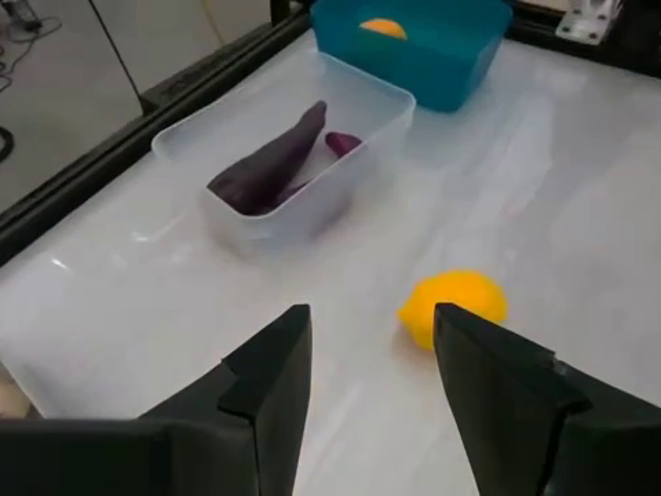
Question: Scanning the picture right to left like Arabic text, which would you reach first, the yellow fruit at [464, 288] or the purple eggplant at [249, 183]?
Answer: the yellow fruit

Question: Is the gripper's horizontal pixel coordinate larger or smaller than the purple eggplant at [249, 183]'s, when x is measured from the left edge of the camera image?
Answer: larger

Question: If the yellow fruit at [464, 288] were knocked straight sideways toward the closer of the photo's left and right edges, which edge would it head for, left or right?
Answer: right

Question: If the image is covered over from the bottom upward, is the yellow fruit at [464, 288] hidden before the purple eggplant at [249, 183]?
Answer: yes

